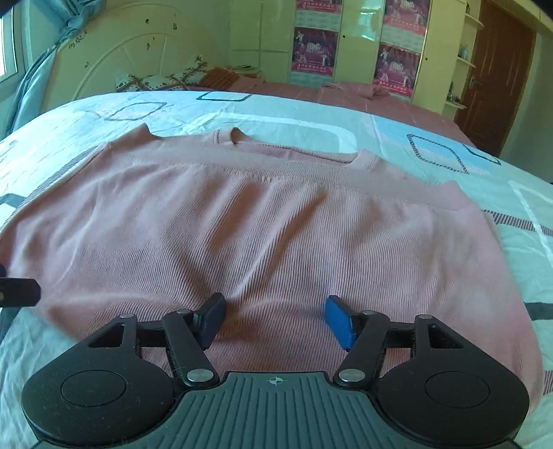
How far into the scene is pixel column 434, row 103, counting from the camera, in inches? Roughly 72.4 in.
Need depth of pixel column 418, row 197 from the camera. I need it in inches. Roughly 9.7 in.
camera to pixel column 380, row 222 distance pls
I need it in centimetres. Roughly 20.4 cm.
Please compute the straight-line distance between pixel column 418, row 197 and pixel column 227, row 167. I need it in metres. Roughly 0.202 m.
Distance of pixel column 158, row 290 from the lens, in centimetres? Roughly 15.3 cm.
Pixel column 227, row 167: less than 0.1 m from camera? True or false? False.
